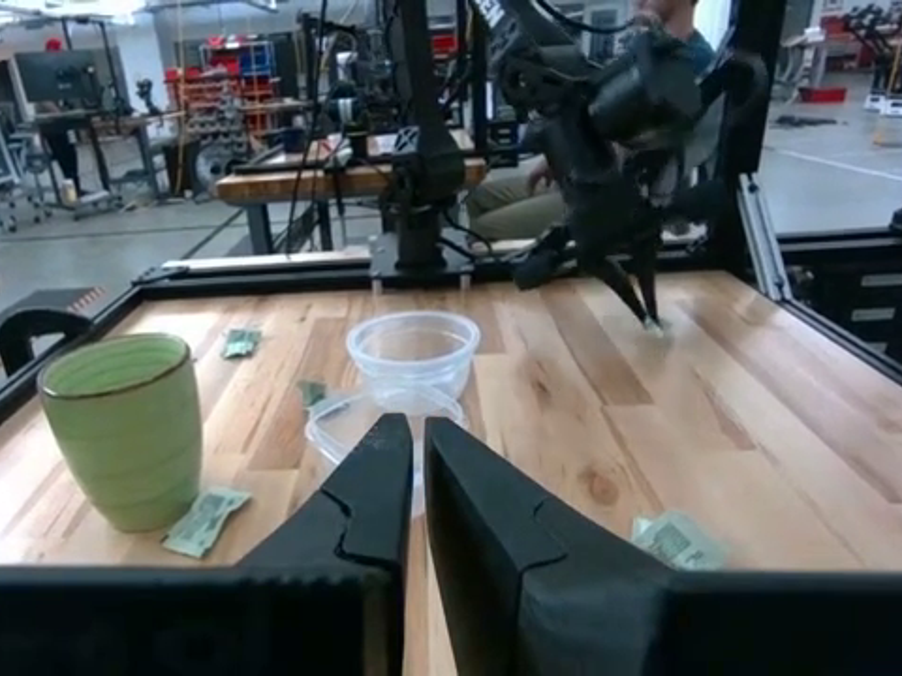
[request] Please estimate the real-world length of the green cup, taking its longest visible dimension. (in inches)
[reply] 4.9 inches.
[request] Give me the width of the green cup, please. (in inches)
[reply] 3.2 inches.
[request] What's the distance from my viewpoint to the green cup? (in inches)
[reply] 13.5 inches.
